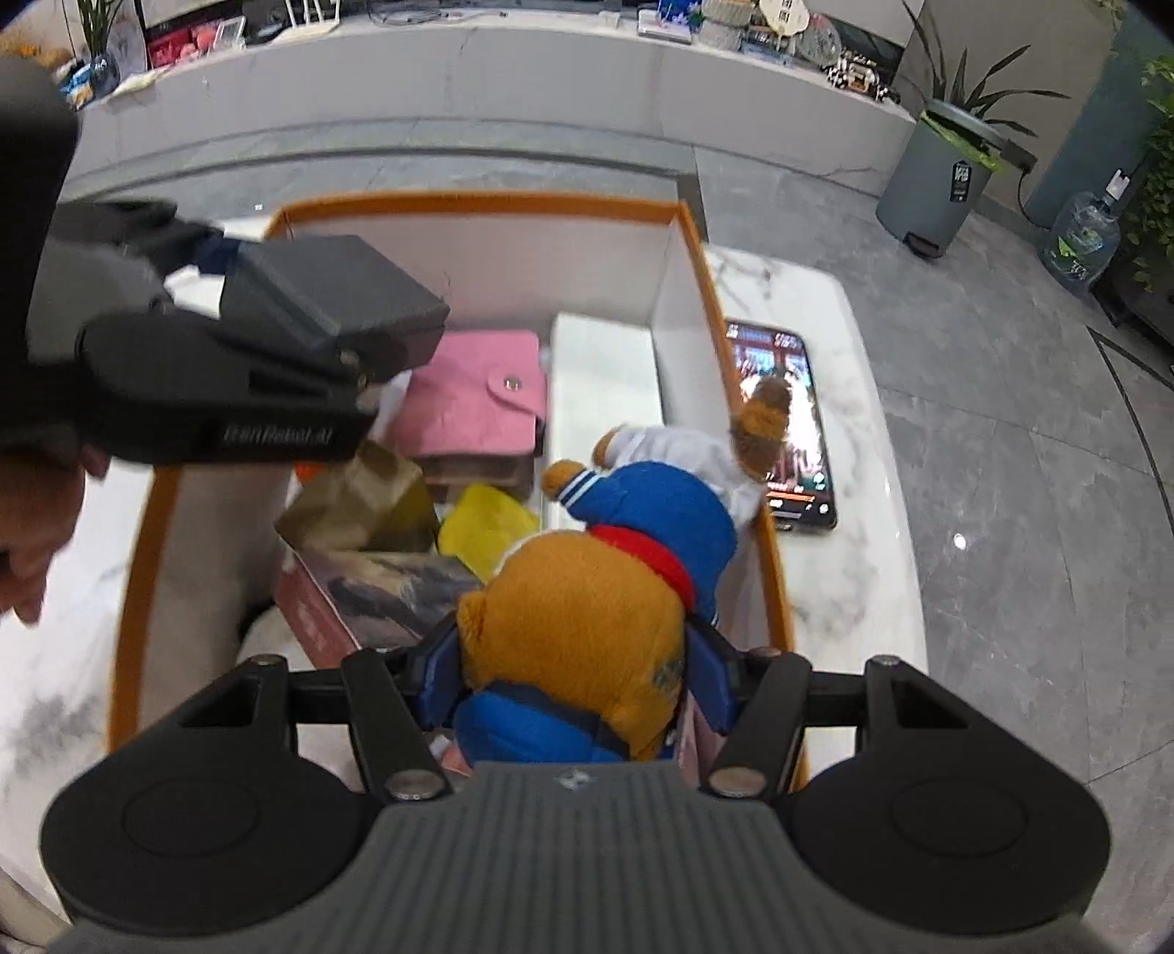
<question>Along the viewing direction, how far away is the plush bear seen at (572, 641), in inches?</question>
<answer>Approximately 4.4 in.</answer>
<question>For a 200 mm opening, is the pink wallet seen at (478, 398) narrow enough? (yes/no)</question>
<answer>yes</answer>
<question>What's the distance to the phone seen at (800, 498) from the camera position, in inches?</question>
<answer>I'd say 11.7 in.</answer>
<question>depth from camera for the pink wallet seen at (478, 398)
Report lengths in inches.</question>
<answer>10.9 in from the camera.</answer>
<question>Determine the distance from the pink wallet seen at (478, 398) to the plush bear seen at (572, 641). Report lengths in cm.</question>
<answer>Approximately 18.9 cm.</answer>
